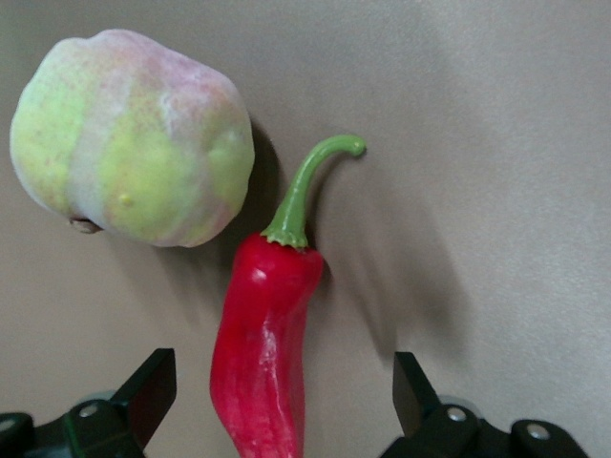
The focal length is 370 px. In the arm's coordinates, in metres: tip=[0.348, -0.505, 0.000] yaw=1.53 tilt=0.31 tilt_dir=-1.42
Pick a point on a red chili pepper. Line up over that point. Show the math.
Red chili pepper: pixel (263, 357)
Spot straight below the gripper: (285, 372)
Gap right in the picture ≈ 0.004 m
Gap up in the picture ≈ 0.023 m
Picture right, in the arm's axes = (cos(yaw), sin(yaw)) = (cos(1.53), sin(1.53)) = (0.041, 0.999)
Picture up, in the arm's axes = (-sin(yaw), cos(yaw)) = (-0.999, 0.041)
Move = gap right × picture right + gap up × picture up = 0.004 × (0.041, 0.999) + 0.023 × (-0.999, 0.041) = (-0.023, 0.005) m
Goal = tip + move = (0.348, -0.505) + (-0.023, 0.005) = (0.325, -0.500) m
Length of the move = √((-0.023)² + 0.005²) = 0.024 m
Already lined up (within 0.02 m)? 0.024 ≥ 0.02, so no
